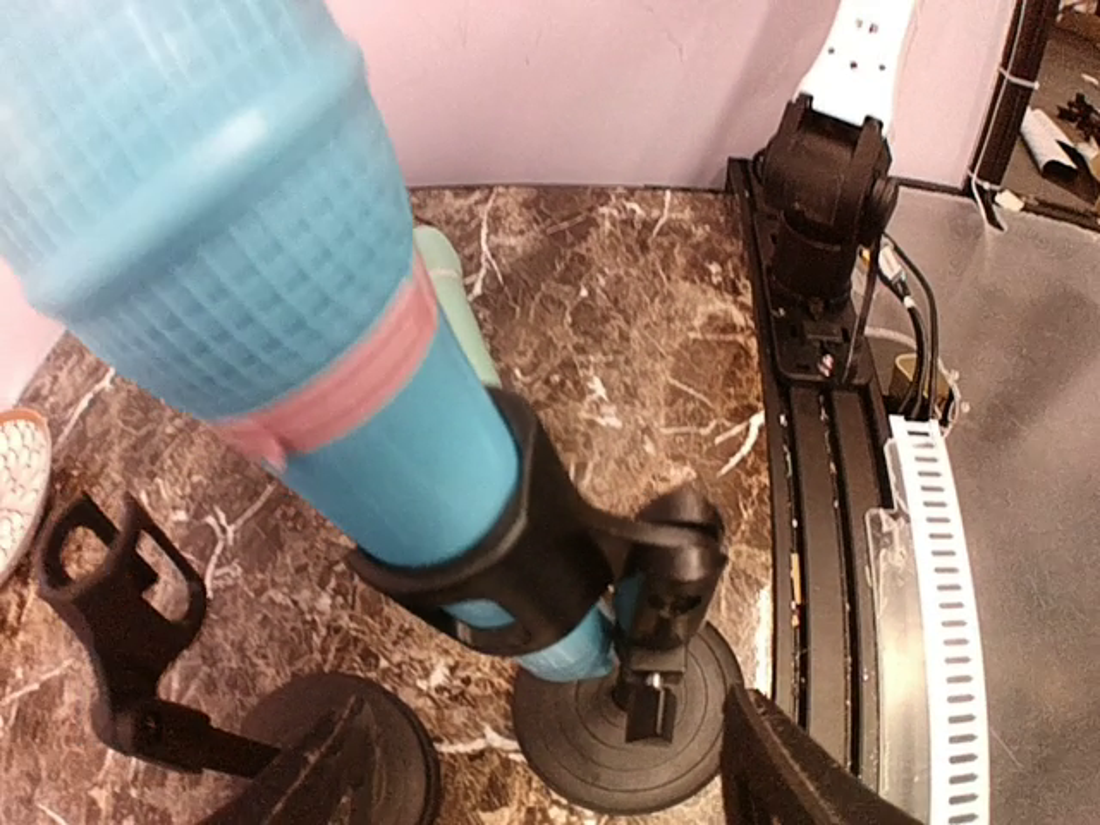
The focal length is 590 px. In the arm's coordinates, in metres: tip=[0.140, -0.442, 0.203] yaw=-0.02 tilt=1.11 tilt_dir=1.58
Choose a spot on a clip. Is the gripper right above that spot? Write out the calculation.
Clip: pixel (550, 559)
Where the gripper would land: (577, 786)
Offset right in the image ~ 0.001 m
Offset up in the image ~ 0.029 m
Image right, in the arm's axes = (cos(yaw), sin(yaw)) = (cos(-0.02), sin(-0.02)) = (1.000, -0.020)
Image up, in the arm's axes = (-sin(yaw), cos(yaw)) = (0.020, 1.000)
Move = offset right * image right + offset up * image up = 0.001 * (1.000, -0.020) + 0.029 * (0.020, 1.000) = (0.002, 0.029) m
Target = tip + move = (0.140, -0.442) + (0.002, 0.029) = (0.142, -0.413) m
Distance to move = sqrt(0.002**2 + 0.029**2) = 0.029 m
Lined up (within 0.02 m)? 0.029 >= 0.02, so no
